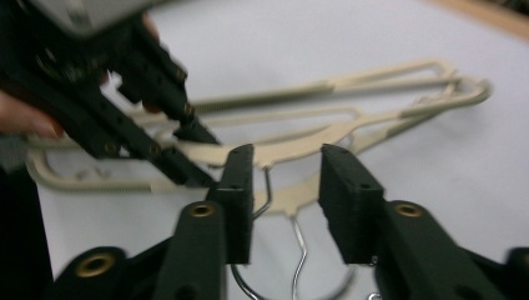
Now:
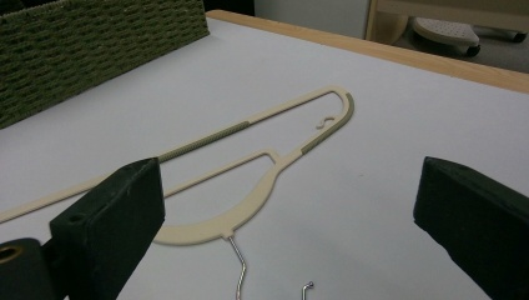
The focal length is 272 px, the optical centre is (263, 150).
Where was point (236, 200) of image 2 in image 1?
[303, 175]
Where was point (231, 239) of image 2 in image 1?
[293, 218]
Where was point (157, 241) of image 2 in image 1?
hidden
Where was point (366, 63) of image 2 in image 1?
[482, 36]
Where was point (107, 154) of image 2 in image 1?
hidden
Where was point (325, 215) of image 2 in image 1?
hidden
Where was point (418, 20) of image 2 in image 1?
out of view
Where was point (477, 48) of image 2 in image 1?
out of view
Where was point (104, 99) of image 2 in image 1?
[169, 27]
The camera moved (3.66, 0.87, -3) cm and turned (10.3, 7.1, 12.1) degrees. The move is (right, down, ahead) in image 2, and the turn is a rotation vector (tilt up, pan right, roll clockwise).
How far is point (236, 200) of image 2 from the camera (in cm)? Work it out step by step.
In image 1: (303, 175)
Lens distortion: small
With the camera's turn undone = (303, 175) rotated by (-10.3, -7.1, -12.1) degrees = (280, 219)
Shift in x = 280 - 236 = 44 px
Pixels from centre = 280 - 263 = 17 px
Depth = (focal length · move right - pixels from centre · move ahead) / shift = (272 · 3.66 - 17 · (-3)) / 44 = (995.52 - (-51)) / 44 = 1046.52 / 44 = 23.8 cm
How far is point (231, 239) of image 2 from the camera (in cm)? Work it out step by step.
In image 1: (293, 218)
Lens distortion: small
With the camera's turn undone = (293, 218) rotated by (-10.3, -7.1, -12.1) degrees = (280, 267)
Shift in x = 280 - 231 = 49 px
Pixels from centre = 280 - 263 = 17 px
Depth = (focal length · move right - pixels from centre · move ahead) / shift = (272 · 3.66 - 17 · (-3)) / 49 = (995.52 - (-51)) / 49 = 1046.52 / 49 = 21.4 cm
